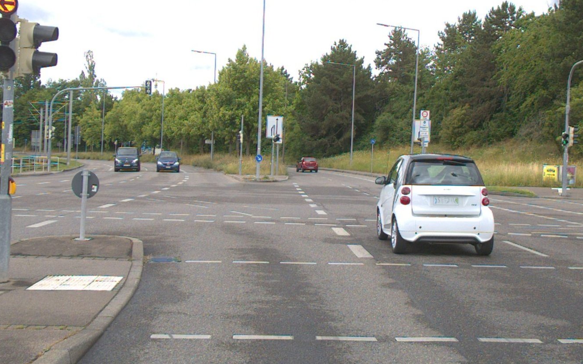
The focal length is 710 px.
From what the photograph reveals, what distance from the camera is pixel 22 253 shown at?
10146mm

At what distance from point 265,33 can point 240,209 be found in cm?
2387

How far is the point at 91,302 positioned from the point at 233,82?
2213 inches

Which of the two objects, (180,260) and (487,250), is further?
(487,250)

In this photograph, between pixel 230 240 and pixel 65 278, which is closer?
pixel 65 278

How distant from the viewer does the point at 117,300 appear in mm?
7348

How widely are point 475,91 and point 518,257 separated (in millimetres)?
61469

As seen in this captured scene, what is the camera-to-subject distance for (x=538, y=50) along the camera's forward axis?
6430cm

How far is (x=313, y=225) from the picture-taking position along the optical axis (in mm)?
15668

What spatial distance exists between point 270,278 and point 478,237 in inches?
145

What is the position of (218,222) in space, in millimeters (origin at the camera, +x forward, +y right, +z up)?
(15982, -1643, -859)

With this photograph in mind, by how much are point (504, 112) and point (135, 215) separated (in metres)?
57.9

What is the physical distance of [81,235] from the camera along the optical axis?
11777 mm

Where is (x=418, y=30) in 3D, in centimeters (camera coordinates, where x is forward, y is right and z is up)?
(5576, 1000, 1142)

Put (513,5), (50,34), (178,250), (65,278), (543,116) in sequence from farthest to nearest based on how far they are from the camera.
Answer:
1. (513,5)
2. (543,116)
3. (178,250)
4. (65,278)
5. (50,34)

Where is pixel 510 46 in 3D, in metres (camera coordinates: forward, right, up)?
(61.83, 19.18, 11.27)

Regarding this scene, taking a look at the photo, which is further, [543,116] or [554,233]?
[543,116]

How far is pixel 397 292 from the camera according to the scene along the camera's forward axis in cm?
809

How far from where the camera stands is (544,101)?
59987mm

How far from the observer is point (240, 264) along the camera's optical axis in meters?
9.95

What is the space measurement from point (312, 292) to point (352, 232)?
6.29 m

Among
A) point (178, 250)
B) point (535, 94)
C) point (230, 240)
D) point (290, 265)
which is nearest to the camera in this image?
point (290, 265)

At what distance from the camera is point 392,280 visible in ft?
29.0
